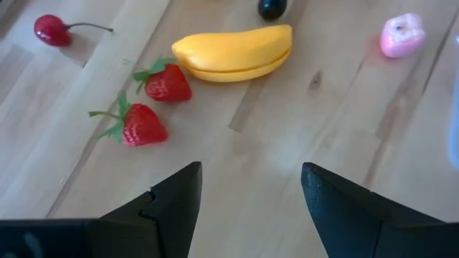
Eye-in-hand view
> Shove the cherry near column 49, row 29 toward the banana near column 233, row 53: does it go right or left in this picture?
Right.
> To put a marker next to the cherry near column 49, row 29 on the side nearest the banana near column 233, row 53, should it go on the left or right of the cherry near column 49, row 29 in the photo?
Right.
